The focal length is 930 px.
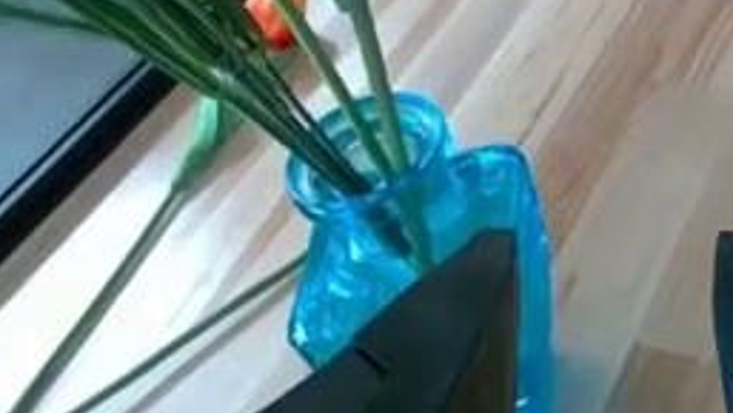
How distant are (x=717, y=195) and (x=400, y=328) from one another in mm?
308

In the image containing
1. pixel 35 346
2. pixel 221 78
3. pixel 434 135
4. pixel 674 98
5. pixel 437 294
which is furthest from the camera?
pixel 35 346

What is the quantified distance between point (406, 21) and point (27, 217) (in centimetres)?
22.2

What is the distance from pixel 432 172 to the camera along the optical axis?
24.6 centimetres

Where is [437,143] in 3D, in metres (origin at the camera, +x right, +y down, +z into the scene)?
(0.019, -0.017, 0.246)

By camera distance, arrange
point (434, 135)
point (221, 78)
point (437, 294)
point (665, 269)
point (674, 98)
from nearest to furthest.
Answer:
point (437, 294) < point (221, 78) < point (434, 135) < point (665, 269) < point (674, 98)

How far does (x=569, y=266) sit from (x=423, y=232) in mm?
126

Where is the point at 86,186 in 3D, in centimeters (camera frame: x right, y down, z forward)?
(-14.4, -1.2, 52.4)

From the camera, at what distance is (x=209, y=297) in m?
0.431

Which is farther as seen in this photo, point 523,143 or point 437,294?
point 523,143

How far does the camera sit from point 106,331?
0.440m

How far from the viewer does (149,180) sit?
0.508 meters

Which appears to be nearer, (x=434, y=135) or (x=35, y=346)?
(x=434, y=135)

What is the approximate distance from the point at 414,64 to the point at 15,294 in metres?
0.222

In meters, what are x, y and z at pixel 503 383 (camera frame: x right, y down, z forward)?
(0.013, 0.017, 0.089)

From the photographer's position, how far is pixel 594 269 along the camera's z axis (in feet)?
1.167

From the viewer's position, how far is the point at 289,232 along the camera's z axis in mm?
439

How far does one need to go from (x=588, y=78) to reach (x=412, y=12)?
0.135 m

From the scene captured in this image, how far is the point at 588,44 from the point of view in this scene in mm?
450

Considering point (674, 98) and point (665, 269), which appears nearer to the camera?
point (665, 269)

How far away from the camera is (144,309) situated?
17.37 inches

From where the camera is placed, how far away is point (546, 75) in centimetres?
44.6

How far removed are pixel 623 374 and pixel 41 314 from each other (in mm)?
277
